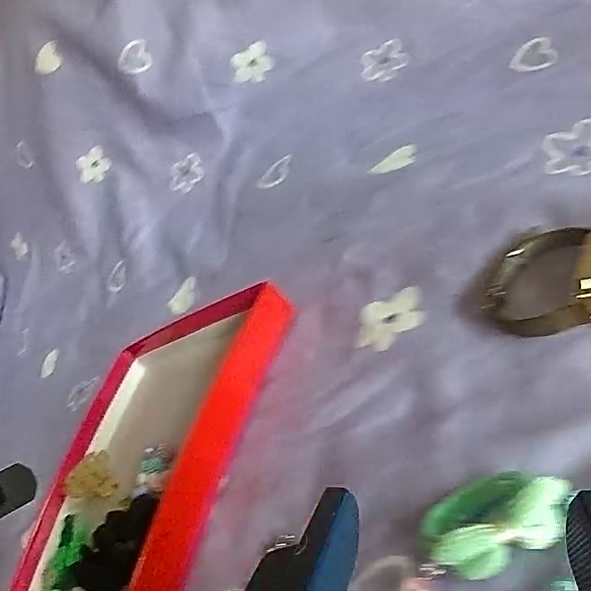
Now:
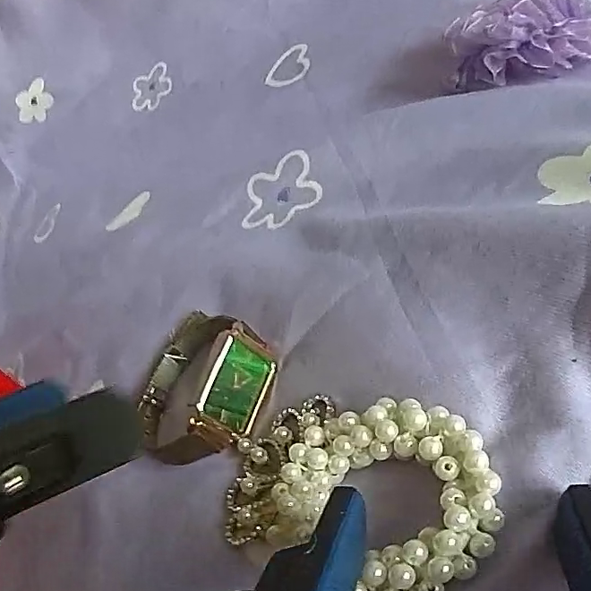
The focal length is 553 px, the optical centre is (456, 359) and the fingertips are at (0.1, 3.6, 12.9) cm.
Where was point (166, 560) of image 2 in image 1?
[542, 405]
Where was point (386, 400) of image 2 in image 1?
out of view
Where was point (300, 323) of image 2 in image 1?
out of view
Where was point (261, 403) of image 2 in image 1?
out of view
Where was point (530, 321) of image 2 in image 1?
out of view
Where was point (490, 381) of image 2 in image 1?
out of view
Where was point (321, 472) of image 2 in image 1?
out of view
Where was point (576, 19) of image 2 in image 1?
out of view
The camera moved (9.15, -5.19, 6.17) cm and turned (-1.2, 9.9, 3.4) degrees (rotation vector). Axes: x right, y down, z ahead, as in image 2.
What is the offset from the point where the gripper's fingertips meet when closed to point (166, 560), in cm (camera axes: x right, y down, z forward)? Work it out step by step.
In image 1: (542, 405)
Lens distortion: too large to triangulate
Depth ≈ 15.1 cm
Right of the camera ≈ -9.3 cm
Down from the camera ≈ 6.4 cm
Offset = (right, down, depth) − fingertips = (-9.3, 6.4, 15.1) − (0.1, 3.6, 12.9) = (-9.4, 2.8, 2.2) cm
Would the fingertips close on that exact spot? no
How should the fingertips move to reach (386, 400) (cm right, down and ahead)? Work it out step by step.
In image 1: out of view, so can't triangulate
Depth ≈ 14.5 cm
Right of the camera = (x − centre x) × depth / focal length = (386 − 456) × 14.5 / 553 = -1.8 cm
Down from the camera = (y − centre y) × depth / focal length = (400 − 359) × 14.5 / 553 = 1.1 cm
Offset = (right, down, depth) − fingertips = (-1.8, 1.1, 14.5) − (0.1, 3.6, 12.9) = (-1.9, -2.5, 1.6) cm
Would the fingertips close on that exact spot? no
